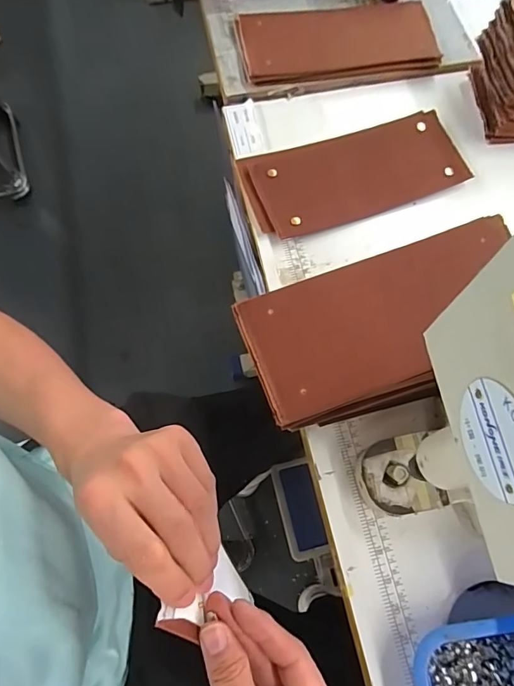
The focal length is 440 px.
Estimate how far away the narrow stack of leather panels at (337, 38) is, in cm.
58.7
